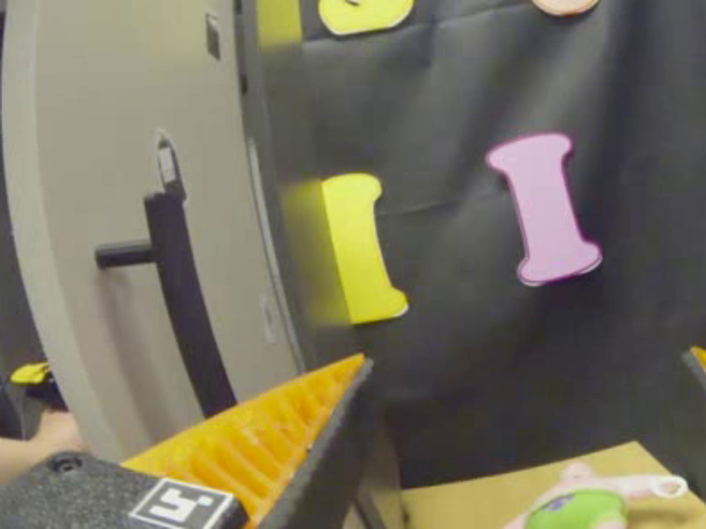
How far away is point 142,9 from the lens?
0.257m

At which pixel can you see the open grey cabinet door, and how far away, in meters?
(124, 165), 0.238 meters

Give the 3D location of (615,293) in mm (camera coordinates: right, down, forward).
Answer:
(431, 69, 887)

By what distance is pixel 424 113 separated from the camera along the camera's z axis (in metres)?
0.931

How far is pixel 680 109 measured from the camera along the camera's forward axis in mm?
838

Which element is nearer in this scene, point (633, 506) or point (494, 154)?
point (633, 506)

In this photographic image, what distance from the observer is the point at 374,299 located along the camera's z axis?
92.4cm

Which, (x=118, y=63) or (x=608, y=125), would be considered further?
(x=608, y=125)

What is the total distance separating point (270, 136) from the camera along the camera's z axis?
1.480 feet

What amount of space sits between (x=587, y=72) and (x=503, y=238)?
362 millimetres

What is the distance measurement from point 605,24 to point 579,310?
58.3 centimetres

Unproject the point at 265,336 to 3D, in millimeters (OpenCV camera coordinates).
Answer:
(-65, 61, 415)

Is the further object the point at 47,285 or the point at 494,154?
the point at 494,154

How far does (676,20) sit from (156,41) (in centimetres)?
95.2

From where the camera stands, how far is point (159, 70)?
0.939 feet

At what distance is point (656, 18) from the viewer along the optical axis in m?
0.837

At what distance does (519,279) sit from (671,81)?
1.596ft

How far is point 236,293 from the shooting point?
1.224 feet
